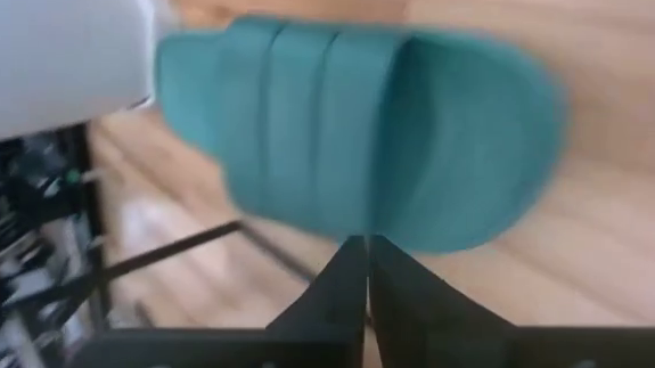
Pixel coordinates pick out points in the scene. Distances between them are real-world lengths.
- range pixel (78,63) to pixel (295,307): 27.3 cm
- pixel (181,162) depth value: 34.6 cm
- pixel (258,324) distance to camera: 32.4 cm
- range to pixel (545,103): 13.6 cm
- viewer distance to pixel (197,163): 32.8 cm
